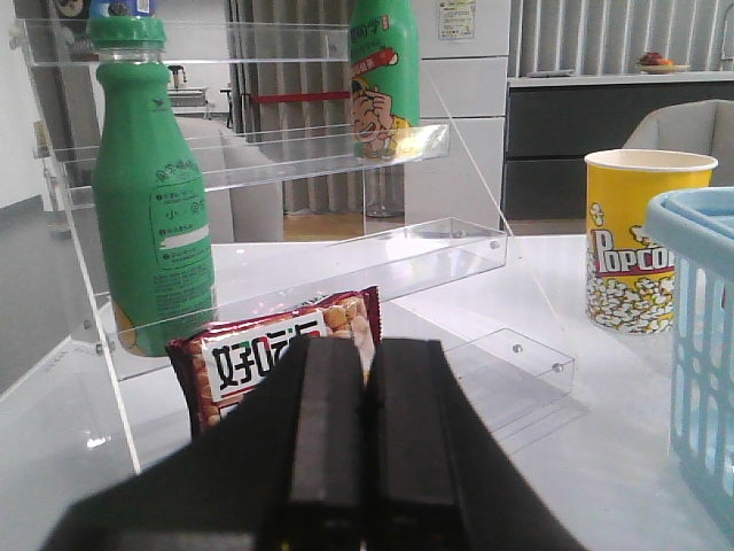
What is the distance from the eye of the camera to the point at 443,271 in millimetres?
479

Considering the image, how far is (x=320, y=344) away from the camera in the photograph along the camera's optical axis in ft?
0.362

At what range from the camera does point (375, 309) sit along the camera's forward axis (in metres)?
0.394

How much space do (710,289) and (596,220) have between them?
269mm

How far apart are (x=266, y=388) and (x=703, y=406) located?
0.351 meters

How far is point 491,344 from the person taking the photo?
0.579 metres

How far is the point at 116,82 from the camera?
1.060 feet

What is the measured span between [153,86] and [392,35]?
0.758 feet

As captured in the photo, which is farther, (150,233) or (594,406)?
(594,406)

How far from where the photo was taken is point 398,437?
0.263 ft

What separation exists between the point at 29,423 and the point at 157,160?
29.0 cm

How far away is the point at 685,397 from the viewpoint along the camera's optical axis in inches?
14.71

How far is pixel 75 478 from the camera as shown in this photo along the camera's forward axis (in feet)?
1.336

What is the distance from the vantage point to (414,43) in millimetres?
500

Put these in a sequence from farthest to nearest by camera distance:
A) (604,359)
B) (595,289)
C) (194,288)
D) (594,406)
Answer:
(595,289) > (604,359) > (594,406) > (194,288)

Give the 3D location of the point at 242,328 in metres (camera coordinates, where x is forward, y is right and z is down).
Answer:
(0.340, -0.076, 0.048)

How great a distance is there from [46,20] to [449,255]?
360 millimetres

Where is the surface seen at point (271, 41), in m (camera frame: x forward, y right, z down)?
(0.511, -0.087, -0.188)

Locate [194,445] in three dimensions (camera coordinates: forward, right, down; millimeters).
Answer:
(75, -23, 26)

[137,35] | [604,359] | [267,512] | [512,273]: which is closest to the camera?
[267,512]

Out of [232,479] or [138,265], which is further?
[138,265]

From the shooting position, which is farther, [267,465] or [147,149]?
[147,149]
